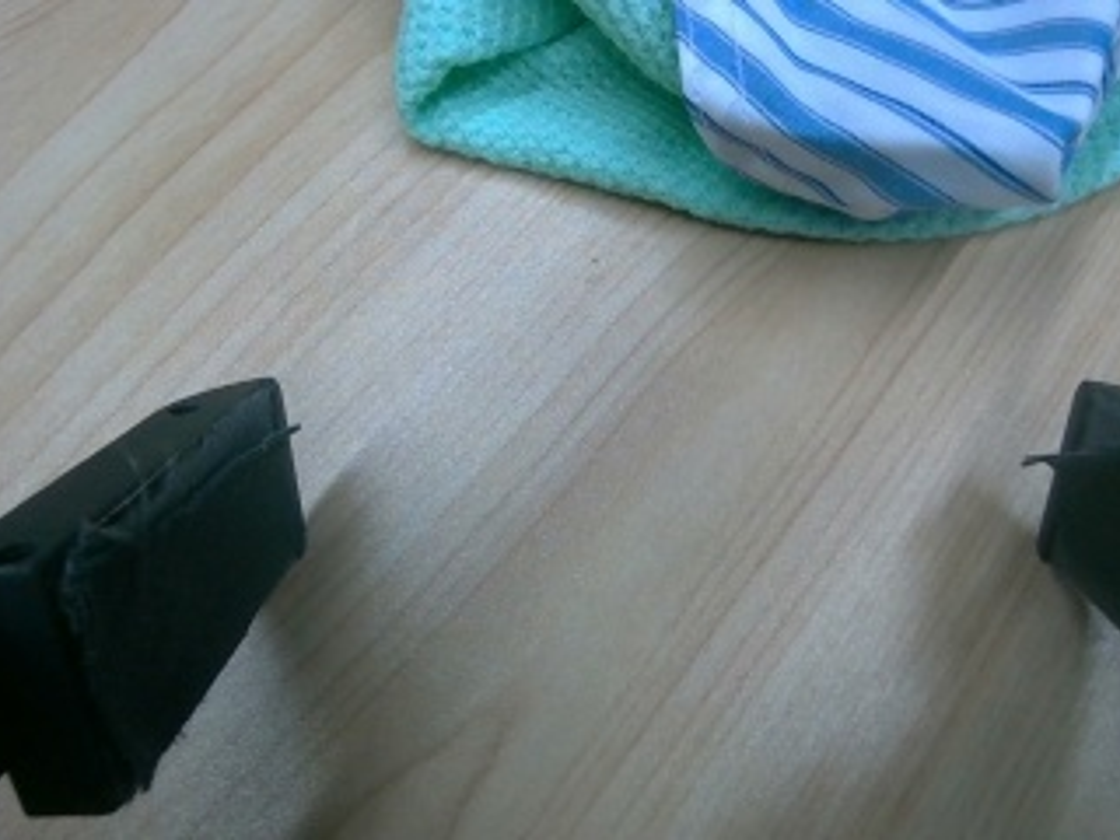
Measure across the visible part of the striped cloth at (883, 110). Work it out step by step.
True span ≈ 4.8 cm
Opposite edges: (691, 110), (1097, 110)
Span in the image = 1097 − 691 = 406 px
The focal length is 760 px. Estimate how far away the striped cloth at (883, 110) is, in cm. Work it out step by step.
Depth = focal length × true span / span in the image = 760 × 4.8 / 406 = 9.0 cm
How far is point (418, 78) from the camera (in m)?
0.111
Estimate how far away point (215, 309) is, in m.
0.108
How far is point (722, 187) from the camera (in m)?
0.112
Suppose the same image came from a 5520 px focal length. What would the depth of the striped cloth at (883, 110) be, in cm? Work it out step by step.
Depth = focal length × true span / span in the image = 5520 × 4.8 / 406 = 65.3 cm
